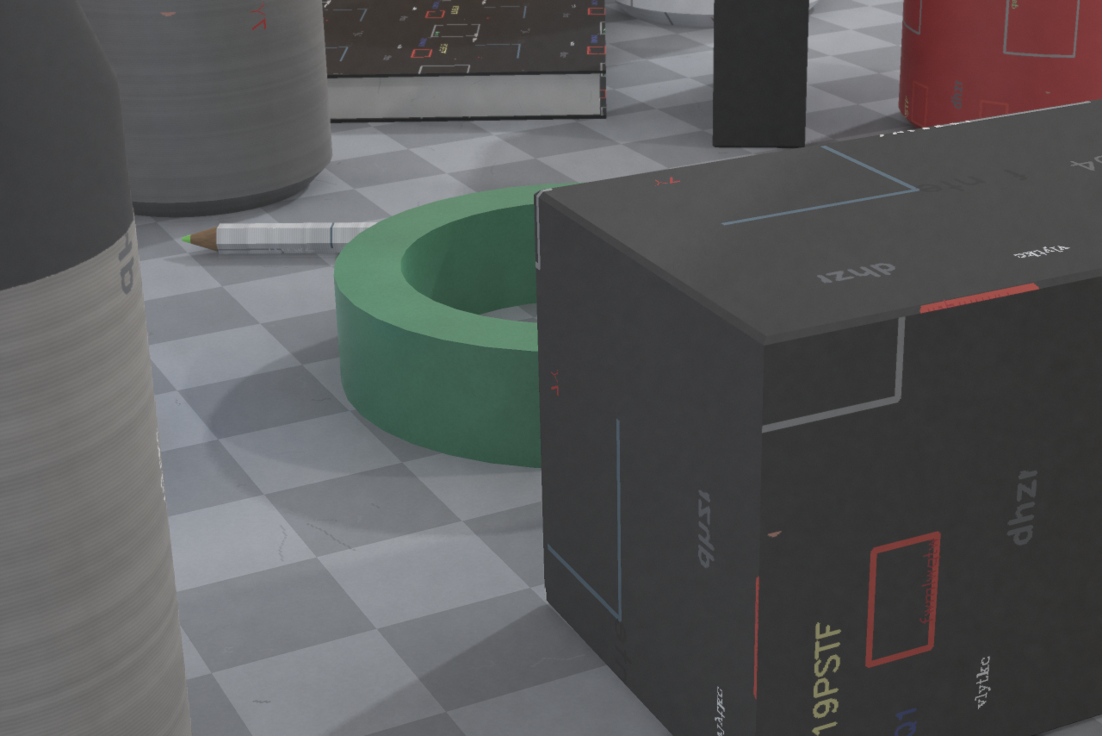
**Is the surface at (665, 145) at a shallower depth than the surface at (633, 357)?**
nope

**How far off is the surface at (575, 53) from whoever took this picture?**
The surface at (575, 53) has a depth from the camera of 0.607 metres.

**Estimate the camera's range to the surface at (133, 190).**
The distance from the camera to the surface at (133, 190) is 0.507 metres.

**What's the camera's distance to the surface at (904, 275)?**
From the look of it, the surface at (904, 275) is 0.256 metres from the camera.

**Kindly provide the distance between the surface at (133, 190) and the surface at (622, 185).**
The estimated distance from the surface at (622, 185) to the surface at (133, 190) is 0.244 metres.

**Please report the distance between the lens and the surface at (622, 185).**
The distance from the camera to the surface at (622, 185) is 0.295 metres.

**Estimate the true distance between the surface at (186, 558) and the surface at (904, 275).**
The 3D distance between the surface at (186, 558) and the surface at (904, 275) comes to 0.145 metres.

